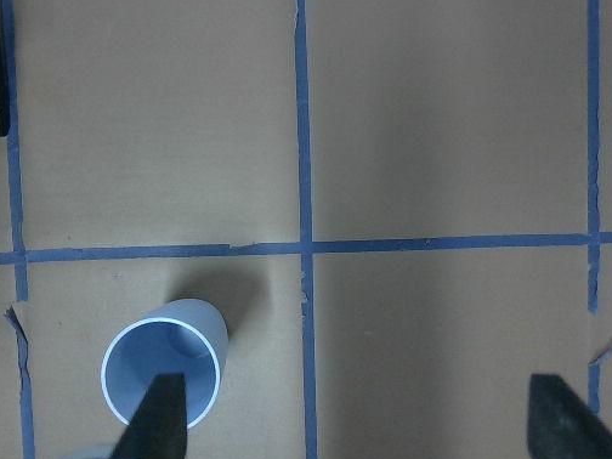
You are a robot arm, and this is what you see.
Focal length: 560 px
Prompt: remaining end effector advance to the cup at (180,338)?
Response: ~0.303 m

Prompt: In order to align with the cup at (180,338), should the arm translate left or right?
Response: left

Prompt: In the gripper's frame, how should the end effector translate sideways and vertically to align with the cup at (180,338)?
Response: left 0.123 m / down 0.106 m

